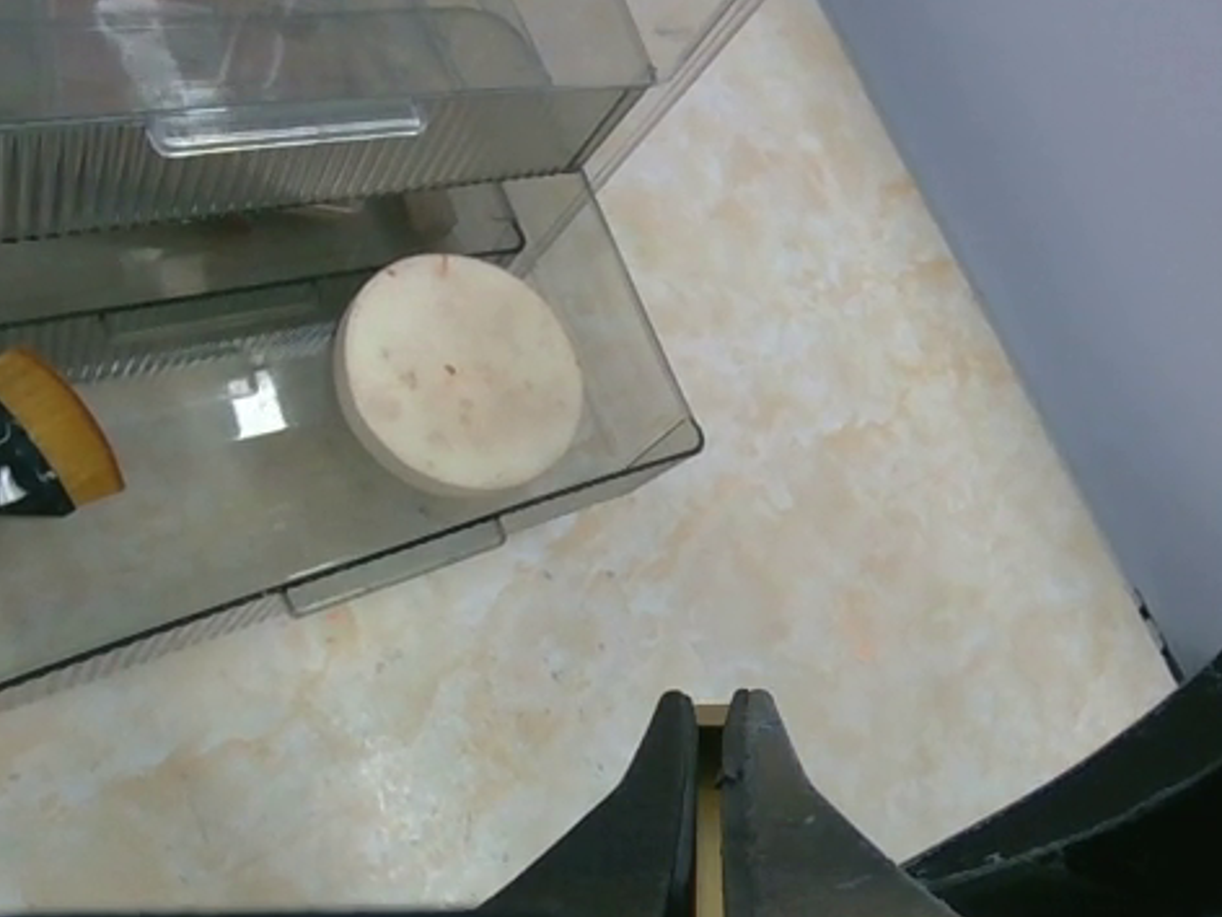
<question>Set the gripper width for the beige round disc: how wide is it?</question>
<answer>roughly 3.4 inches</answer>
<question>Tell me how far into the scene the short black-based brush sits, measured from the camera.</question>
<answer>roughly 11.6 inches</answer>
<question>nearer the camera? the open bottom drawer or the beige round disc</question>
<answer>the open bottom drawer</answer>
